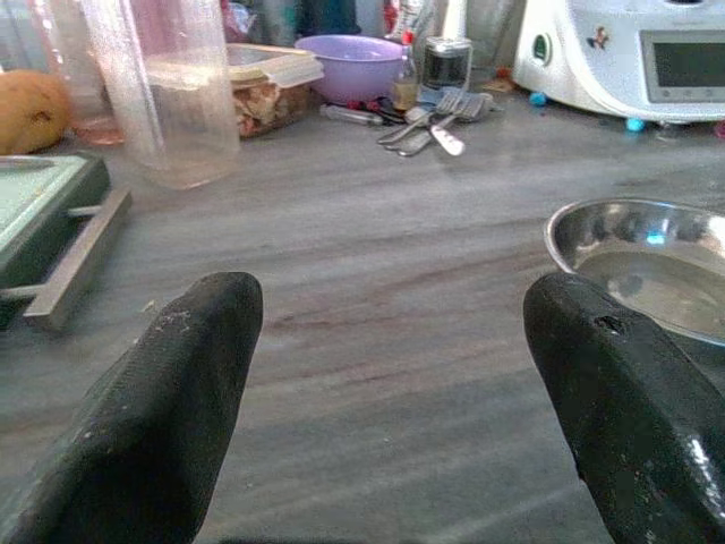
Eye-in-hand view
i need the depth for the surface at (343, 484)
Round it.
0.15 meters
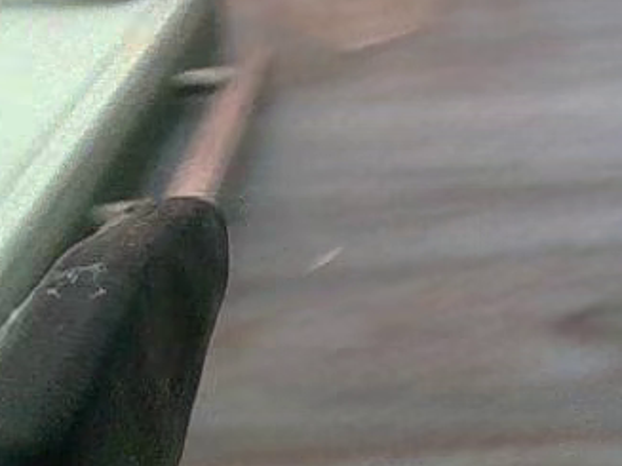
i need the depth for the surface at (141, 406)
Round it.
0.07 meters
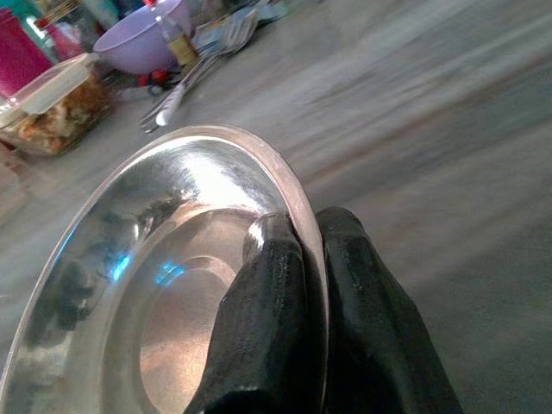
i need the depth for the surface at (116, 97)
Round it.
0.44 meters
